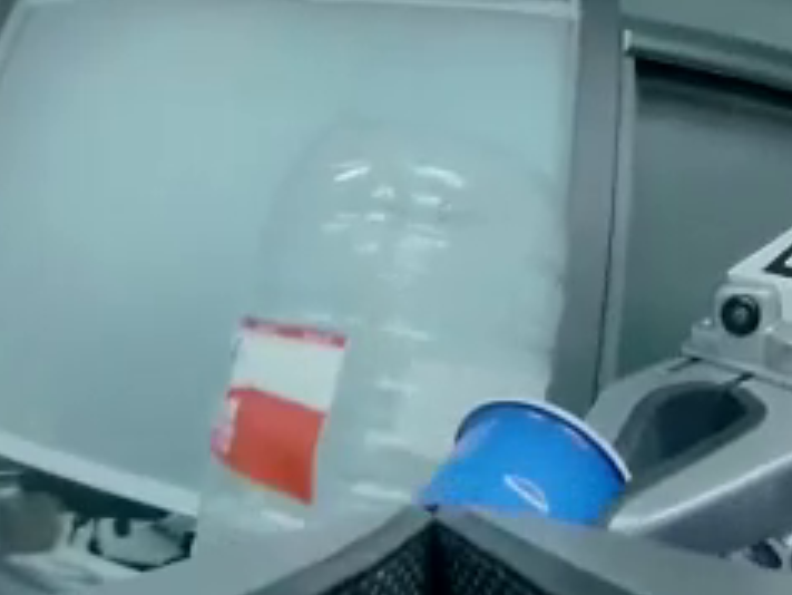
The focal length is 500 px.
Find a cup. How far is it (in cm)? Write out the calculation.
Pixel: (533, 459)
Edges: (453, 448), (625, 475)
Span in pixels = √((625 − 453)² + (475 − 448)²) = 174 px
Actual span ≈ 5.5 cm
Distance = focal length × actual span / span in pixels = 500 × 5.5 / 174 = 15.8 cm
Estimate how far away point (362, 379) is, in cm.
29.8
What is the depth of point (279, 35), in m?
1.127
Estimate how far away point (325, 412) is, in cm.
28.4
